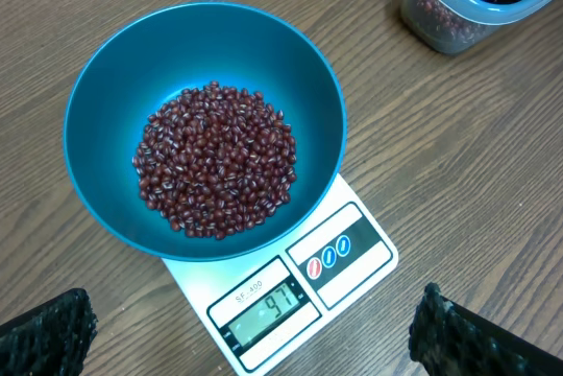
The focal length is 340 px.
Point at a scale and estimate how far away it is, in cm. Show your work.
Location: (265, 296)
Edge pixels: (203, 324), (371, 215)
Size in pixels = √((371 − 203)² + (324 − 215)²) = 200 px
Real size ≈ 15.4 cm
Distance from the camera = focal length × real size ÷ size in pixels = 340 × 15.4 ÷ 200 = 26.2 cm
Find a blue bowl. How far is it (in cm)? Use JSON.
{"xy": [196, 43], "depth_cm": 24.7}
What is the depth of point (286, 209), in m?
0.240
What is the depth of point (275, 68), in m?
0.252
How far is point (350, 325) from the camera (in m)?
0.266
